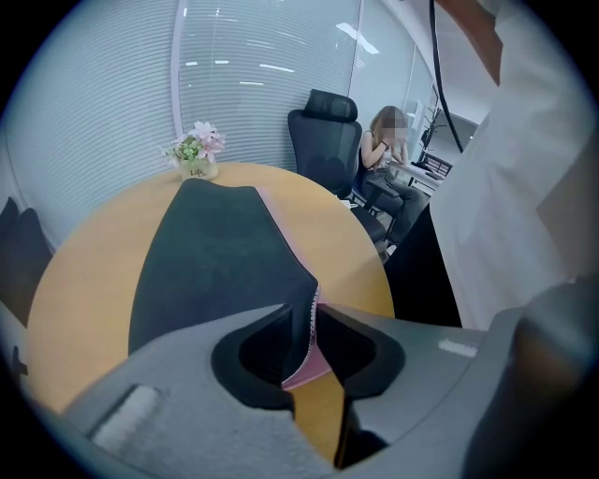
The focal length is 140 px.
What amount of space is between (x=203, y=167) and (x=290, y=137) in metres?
0.587

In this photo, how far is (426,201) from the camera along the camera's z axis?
79.8 centimetres

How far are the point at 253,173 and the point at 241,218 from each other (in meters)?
0.302

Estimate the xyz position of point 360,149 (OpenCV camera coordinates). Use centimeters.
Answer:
(51.1, -75.7, 104.2)

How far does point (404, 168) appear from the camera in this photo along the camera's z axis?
43.27 inches

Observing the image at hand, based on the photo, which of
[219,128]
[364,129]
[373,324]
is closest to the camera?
[373,324]

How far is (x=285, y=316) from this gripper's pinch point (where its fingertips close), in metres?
0.028

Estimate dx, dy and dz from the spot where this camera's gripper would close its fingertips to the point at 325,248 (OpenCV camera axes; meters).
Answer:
(0.031, -0.035, 0.116)

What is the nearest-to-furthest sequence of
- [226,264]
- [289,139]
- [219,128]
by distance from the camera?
1. [226,264]
2. [219,128]
3. [289,139]

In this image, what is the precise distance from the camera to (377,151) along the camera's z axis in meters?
0.973

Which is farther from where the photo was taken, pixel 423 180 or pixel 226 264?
pixel 423 180

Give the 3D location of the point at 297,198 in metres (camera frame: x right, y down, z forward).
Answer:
(-0.010, -0.096, 0.342)

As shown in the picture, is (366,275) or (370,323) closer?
(370,323)

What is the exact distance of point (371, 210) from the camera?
1.083 meters

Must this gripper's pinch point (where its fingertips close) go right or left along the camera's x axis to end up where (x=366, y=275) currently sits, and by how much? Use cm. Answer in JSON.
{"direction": "right", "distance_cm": 8.8}

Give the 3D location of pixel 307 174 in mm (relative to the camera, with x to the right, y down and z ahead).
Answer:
(41, -409, 870)

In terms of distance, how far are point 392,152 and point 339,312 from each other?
1522 mm

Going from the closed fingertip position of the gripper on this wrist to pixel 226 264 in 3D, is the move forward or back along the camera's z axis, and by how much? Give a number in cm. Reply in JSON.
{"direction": "forward", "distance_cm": 6.0}

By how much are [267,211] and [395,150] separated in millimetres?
1456

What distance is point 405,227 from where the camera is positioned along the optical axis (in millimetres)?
872

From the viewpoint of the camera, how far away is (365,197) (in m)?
1.138

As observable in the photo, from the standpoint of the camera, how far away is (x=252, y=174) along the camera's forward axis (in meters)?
0.458

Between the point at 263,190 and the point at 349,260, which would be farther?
the point at 263,190

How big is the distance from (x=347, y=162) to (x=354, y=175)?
134mm

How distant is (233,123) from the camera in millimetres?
568

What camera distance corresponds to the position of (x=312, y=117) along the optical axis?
2.306 feet

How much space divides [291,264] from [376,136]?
4.568 feet
